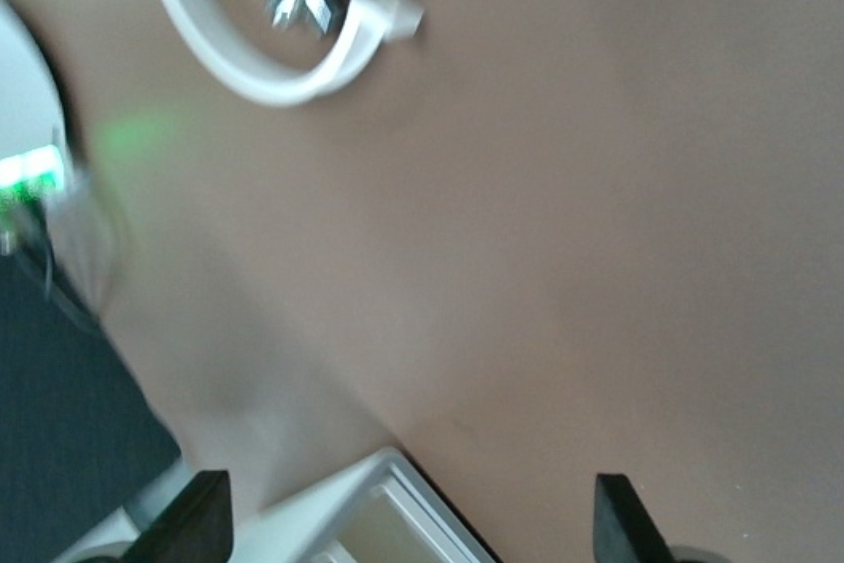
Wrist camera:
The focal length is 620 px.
The alignment correction needed for the white curved plastic clip seen at (380, 13) in the gripper's frame is 0.023 metres left and 0.171 metres up.
The approach depth from the fingertips to the white curved plastic clip seen at (380, 13) is about 0.133 metres.
